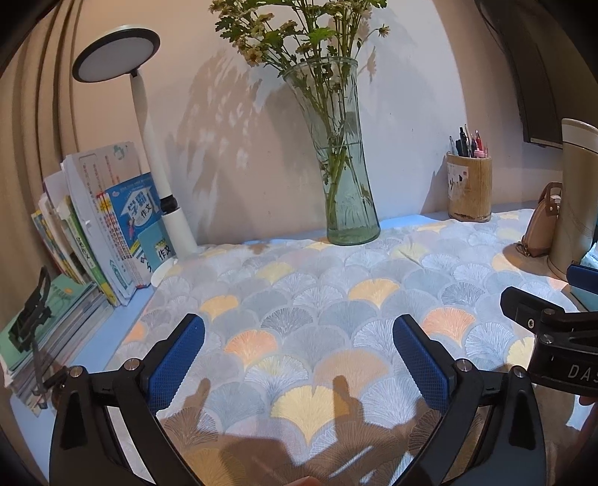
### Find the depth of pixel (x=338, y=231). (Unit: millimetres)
I'd estimate 369 mm.

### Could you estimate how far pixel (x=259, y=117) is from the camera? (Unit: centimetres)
About 36.6 cm.

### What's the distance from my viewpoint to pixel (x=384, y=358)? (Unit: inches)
It's roughly 6.5 in from the lens.

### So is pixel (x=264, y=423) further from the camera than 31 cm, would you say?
Nope

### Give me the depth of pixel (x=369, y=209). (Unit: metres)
Maybe 0.365 m.

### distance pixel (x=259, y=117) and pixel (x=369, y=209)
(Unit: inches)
Looks like 10.1 in.

